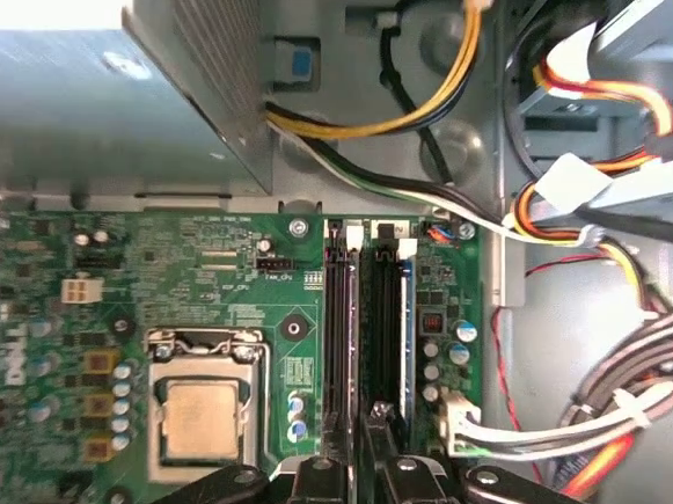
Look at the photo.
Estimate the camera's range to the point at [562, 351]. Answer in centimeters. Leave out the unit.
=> 22
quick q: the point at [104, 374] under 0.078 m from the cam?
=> No.
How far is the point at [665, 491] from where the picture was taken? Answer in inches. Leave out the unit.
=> 9
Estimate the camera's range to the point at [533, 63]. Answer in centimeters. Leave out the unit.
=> 17
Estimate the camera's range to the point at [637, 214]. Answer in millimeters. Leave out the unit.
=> 137
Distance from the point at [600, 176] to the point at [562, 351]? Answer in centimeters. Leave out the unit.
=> 12
